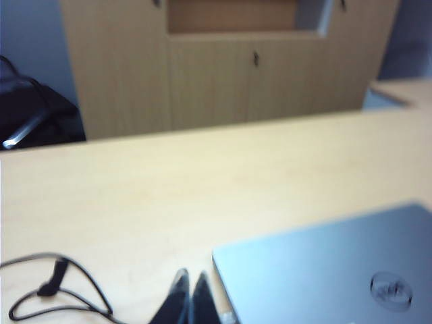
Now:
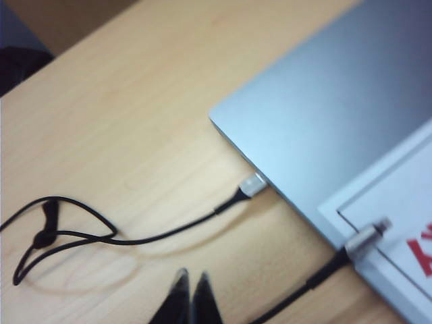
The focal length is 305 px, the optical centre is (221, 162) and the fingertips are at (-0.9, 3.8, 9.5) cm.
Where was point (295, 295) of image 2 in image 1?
out of view
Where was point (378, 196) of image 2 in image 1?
out of view
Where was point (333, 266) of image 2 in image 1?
out of view
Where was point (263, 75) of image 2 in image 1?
[263, 239]
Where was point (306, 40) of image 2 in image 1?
[305, 229]
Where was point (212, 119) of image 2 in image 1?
[213, 254]
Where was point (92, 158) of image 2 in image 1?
[107, 240]
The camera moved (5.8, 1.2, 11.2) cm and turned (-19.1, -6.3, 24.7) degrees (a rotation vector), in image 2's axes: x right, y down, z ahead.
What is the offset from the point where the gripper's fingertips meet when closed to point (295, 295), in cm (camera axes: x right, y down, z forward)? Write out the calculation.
Match in image 1: out of view, so can't triangulate
Depth ≈ 16.3 cm
Right of the camera = (x − centre x) × depth ÷ focal length = (295 − 221) × 16.3 ÷ 305 = 4.0 cm
Down from the camera = (y − centre y) × depth ÷ focal length = (295 − 162) × 16.3 ÷ 305 = 7.1 cm
From the fingertips = (right, down, depth) − fingertips = (4.0, 7.1, 16.3) − (-0.9, 3.8, 9.5) = (4.9, 3.3, 6.8) cm
Between the fingers? no
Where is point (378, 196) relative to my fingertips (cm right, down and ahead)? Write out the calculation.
Match in image 1: out of view, so can't triangulate
Depth ≈ 16.9 cm
Right of the camera = (x − centre x) × depth ÷ focal length = (378 − 221) × 16.9 ÷ 305 = 8.7 cm
Down from the camera = (y − centre y) × depth ÷ focal length = (196 − 162) × 16.9 ÷ 305 = 1.9 cm
From the fingertips = (right, down, depth) − fingertips = (8.7, 1.9, 16.9) − (-0.9, 3.8, 9.5) = (9.6, -1.9, 7.4) cm
Between the fingers? no
